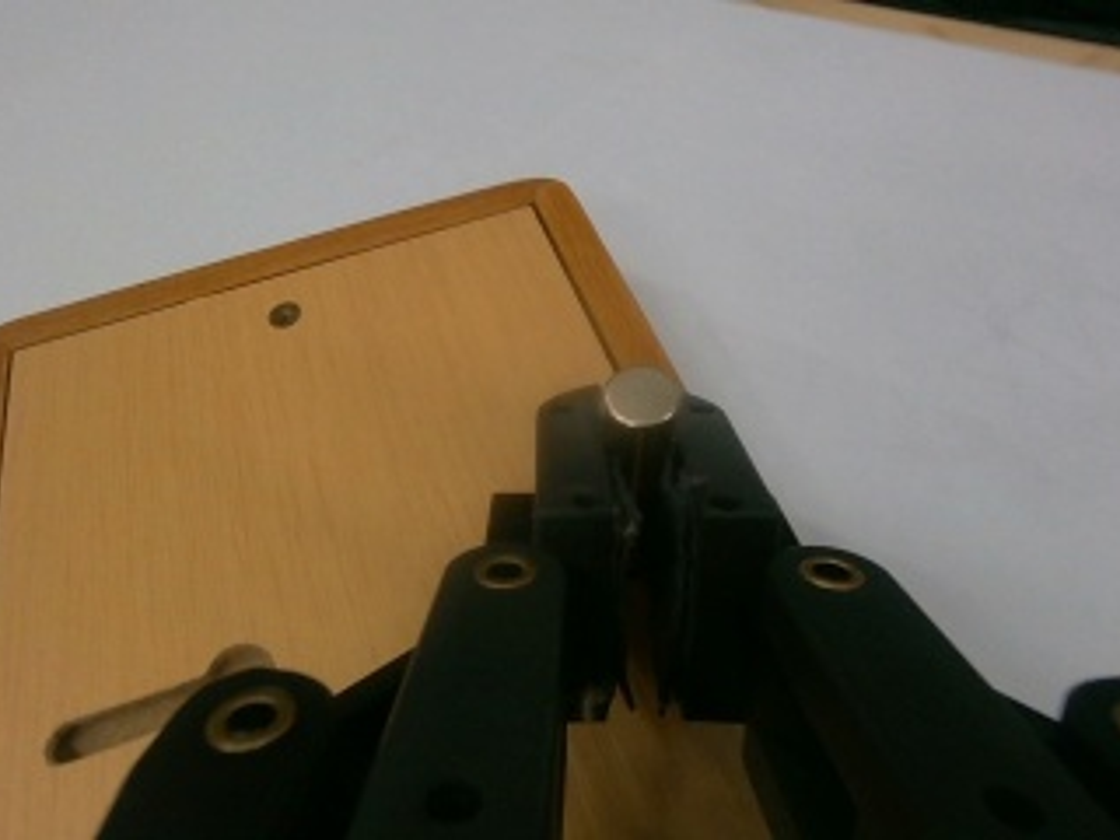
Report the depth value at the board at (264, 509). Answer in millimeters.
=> Roughly 102mm.
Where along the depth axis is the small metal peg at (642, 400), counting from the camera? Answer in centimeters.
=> Roughly 8.8cm.
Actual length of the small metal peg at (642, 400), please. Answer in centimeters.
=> Roughly 1.3cm.
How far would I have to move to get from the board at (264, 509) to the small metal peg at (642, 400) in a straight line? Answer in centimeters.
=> Roughly 5.3cm.
